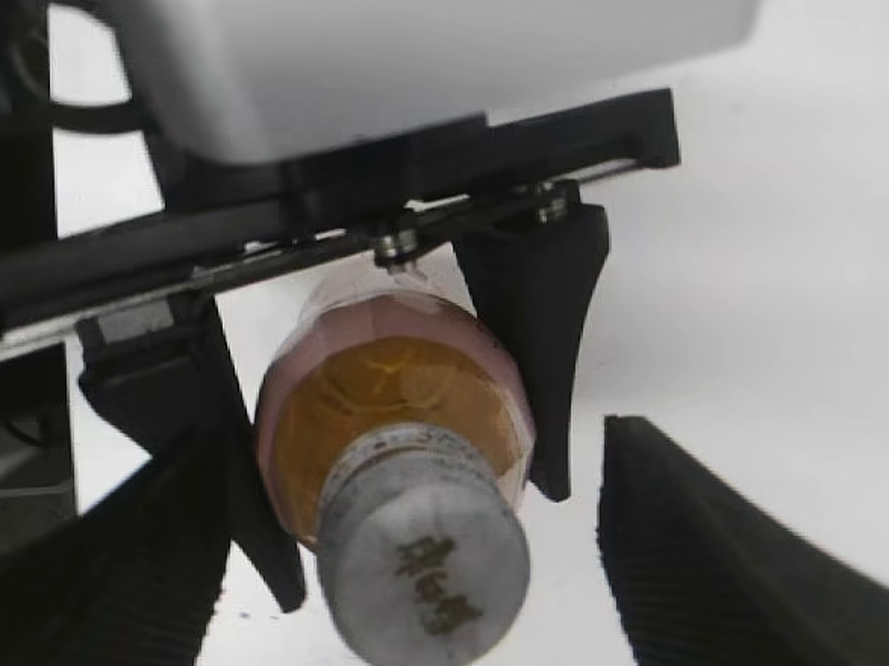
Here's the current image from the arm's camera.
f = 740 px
**Question:** my fingertips and the cap at pixel <420, 571>: how far apart?
(1) 0.6 centimeters
(2) 4.6 centimeters
(3) 2.3 centimeters
(4) 1.2 centimeters
**Answer:** (3)

